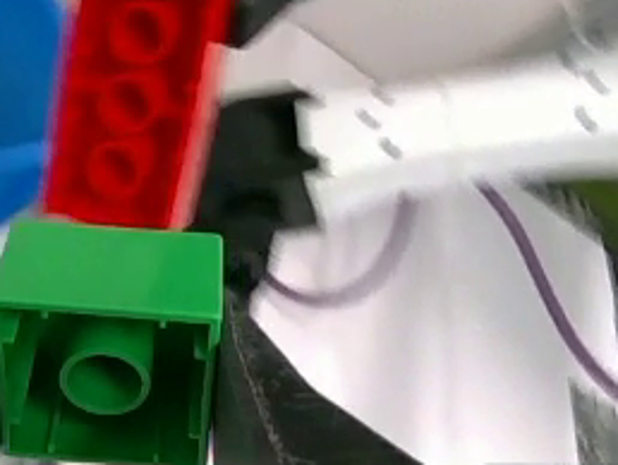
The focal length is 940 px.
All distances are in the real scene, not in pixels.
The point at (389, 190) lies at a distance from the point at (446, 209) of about 377 millimetres.
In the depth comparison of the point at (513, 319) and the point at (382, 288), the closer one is the point at (382, 288).
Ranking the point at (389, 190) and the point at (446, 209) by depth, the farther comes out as the point at (446, 209).
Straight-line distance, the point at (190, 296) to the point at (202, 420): 22 millimetres.
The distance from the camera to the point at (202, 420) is 137 millimetres.
